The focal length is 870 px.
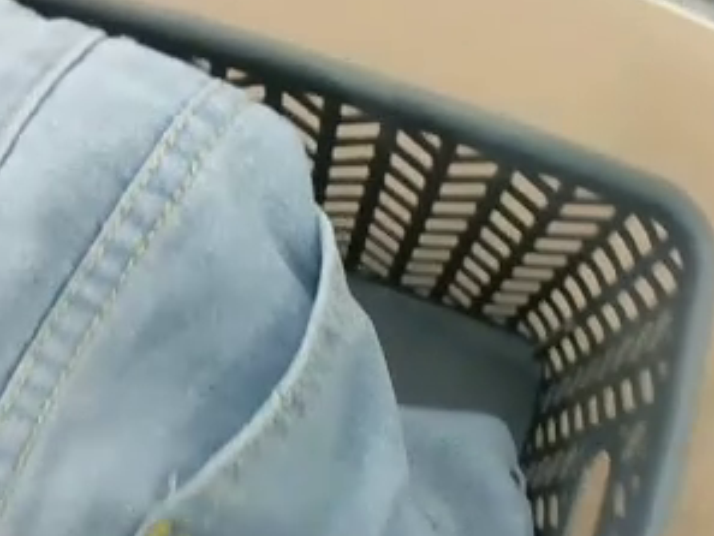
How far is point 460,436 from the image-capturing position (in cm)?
33.7

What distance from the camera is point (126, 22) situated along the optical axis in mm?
270

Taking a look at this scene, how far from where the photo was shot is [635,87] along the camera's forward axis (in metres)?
0.420

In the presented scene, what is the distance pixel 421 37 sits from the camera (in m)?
0.420

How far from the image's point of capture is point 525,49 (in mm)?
424

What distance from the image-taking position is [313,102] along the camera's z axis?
0.914 feet
